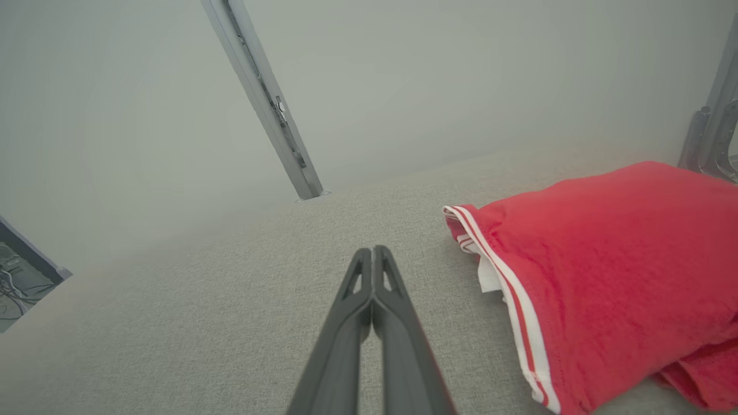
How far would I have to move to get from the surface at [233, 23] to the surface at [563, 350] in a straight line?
They're about 778mm apart.
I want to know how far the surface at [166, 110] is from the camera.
Close to 685mm.
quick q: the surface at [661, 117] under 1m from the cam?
Yep
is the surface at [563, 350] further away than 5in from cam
Yep
